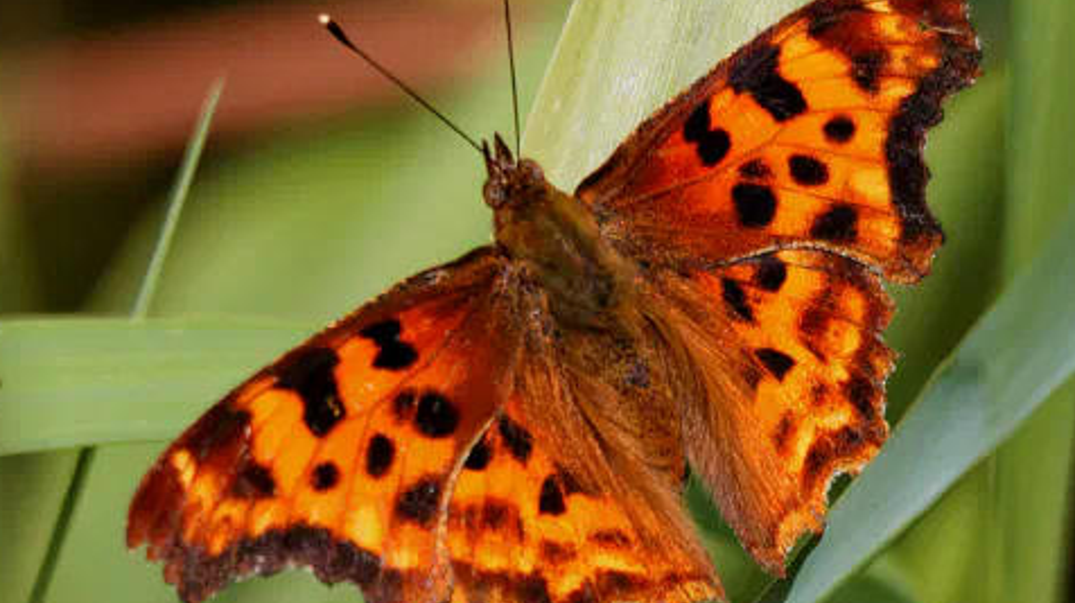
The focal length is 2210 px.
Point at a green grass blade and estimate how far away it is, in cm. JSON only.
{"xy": [579, 116], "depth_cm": 11.9}
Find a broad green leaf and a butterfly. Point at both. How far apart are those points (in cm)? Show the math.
Broad green leaf: at (909, 470), depth: about 11.6 cm
Butterfly: at (604, 351), depth: about 11.5 cm
Gap in the image plane: about 1.7 cm
Depth gap = 11.6 - 11.5 = 0.1 cm
Straight-line distance = sqrt(gap in the image plane^2 + depth gap^2) = sqrt(1.7^2 + 0.1^2) = 1.7 cm
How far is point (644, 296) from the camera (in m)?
0.12
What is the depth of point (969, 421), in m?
0.12
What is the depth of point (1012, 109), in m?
0.12
